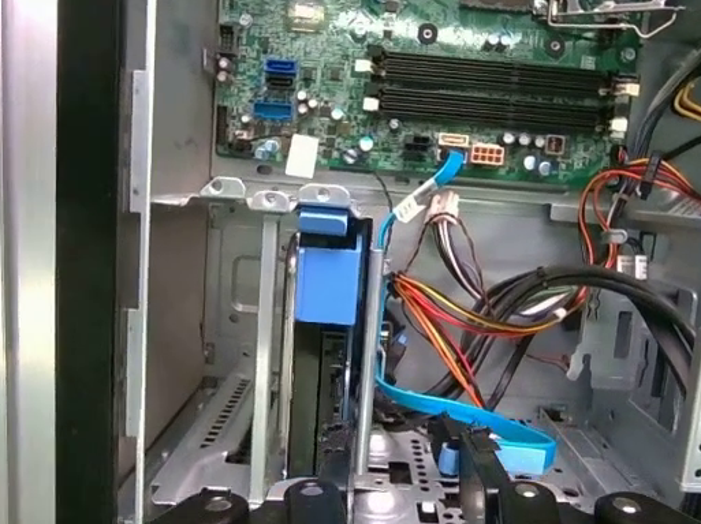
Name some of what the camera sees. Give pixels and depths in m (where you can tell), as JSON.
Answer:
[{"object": "blue cable", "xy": [510, 438]}, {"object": "motherboard", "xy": [483, 55], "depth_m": 0.311}]

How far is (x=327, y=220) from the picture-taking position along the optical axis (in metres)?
0.179

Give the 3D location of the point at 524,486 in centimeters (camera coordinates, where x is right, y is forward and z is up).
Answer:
(3.6, 11.2, -4.7)

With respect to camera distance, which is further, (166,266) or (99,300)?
(166,266)

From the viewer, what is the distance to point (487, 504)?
0.110 meters

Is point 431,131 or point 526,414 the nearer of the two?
point 431,131

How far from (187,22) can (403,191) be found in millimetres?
150

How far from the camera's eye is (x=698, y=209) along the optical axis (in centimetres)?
28.4

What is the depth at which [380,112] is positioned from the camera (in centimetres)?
31.0

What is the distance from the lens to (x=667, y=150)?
325mm

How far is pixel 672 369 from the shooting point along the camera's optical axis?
22.5 cm

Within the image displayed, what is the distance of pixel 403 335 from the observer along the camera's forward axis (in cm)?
34.2

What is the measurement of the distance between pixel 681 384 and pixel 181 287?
24.4 centimetres

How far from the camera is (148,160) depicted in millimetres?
174

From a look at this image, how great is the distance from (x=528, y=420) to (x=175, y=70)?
293 mm

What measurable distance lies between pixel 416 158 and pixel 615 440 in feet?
0.664

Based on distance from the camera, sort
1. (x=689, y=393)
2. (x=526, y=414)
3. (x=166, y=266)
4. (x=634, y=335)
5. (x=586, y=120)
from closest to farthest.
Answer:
(x=689, y=393) → (x=166, y=266) → (x=634, y=335) → (x=586, y=120) → (x=526, y=414)

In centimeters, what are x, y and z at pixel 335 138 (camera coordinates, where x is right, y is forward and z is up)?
(-0.9, 31.9, 7.3)
